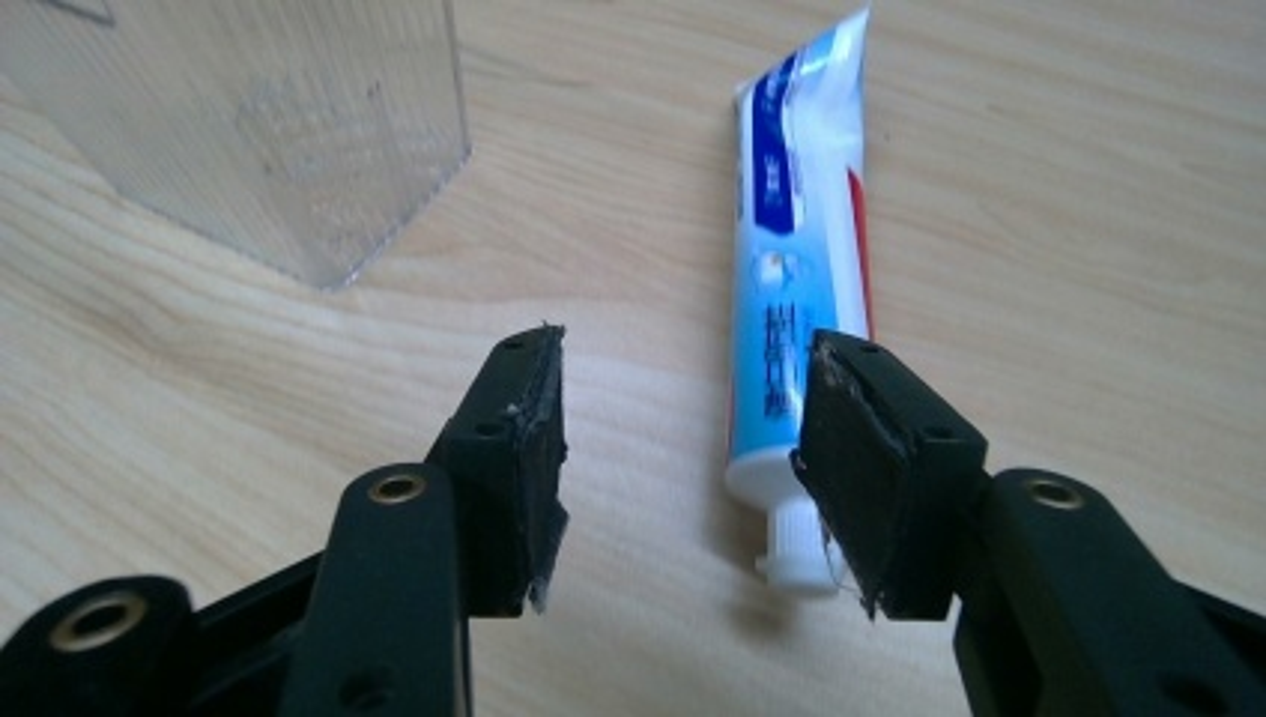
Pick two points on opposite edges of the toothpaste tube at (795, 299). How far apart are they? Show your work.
True span ≈ 3.4 cm
Opposite edges: (735, 298), (866, 302)
Span in the image = √((866 - 735)² + (302 - 298)²) = 131 px
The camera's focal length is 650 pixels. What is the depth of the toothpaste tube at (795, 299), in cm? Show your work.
Depth = focal length · true span / span in the image = 650 · 3.4 / 131 = 16.9 cm
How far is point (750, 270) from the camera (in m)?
0.17
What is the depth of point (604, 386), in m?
0.19
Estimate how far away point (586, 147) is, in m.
0.24
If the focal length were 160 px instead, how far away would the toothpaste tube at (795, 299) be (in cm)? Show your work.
Depth = focal length · true span / span in the image = 160 · 3.4 / 131 = 4.2 cm
